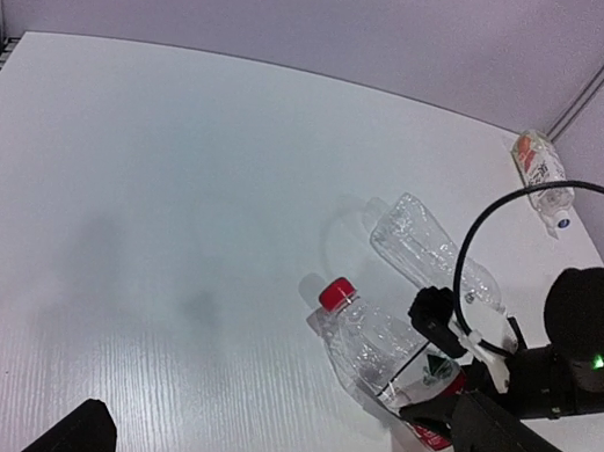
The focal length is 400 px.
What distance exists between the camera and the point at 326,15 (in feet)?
1.806

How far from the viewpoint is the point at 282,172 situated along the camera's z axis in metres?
0.480

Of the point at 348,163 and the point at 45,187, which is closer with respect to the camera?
the point at 45,187

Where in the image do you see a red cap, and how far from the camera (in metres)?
(336, 292), 0.367 metres

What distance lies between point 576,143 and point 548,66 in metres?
0.209

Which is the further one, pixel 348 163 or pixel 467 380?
pixel 348 163

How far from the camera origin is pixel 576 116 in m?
0.766

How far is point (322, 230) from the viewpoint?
0.449 m

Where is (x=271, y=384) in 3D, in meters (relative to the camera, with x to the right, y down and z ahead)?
(-0.024, 0.137, 0.326)

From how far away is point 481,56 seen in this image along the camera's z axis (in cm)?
64.7

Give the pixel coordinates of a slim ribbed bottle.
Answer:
(429, 249)

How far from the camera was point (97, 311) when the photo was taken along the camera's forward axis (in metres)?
0.302

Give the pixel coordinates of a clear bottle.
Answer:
(375, 344)

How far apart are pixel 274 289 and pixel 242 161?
0.166 meters

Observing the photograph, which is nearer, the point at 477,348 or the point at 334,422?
the point at 477,348

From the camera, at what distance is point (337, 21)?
562 mm

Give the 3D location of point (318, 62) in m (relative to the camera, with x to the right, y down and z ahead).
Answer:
(0.030, -0.271, 0.622)

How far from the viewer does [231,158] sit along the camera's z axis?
463mm

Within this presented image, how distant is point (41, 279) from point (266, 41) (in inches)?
18.55

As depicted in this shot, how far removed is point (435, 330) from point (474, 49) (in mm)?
578
